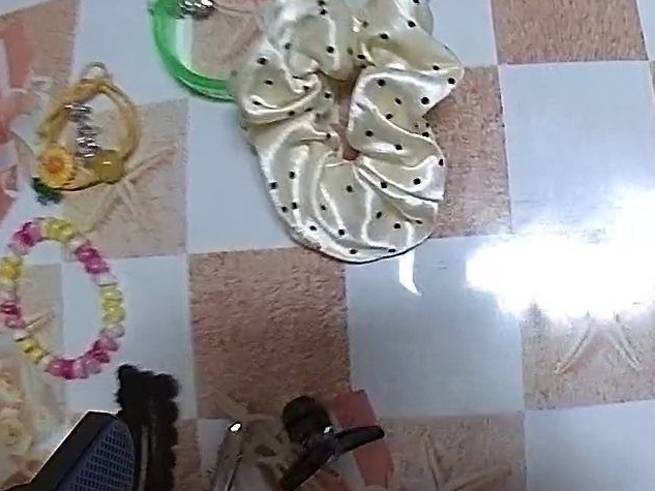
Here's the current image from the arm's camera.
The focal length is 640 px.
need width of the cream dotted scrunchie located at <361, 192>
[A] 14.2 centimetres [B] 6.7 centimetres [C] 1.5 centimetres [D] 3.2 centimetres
B
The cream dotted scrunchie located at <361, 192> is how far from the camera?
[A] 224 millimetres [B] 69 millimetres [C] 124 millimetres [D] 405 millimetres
A
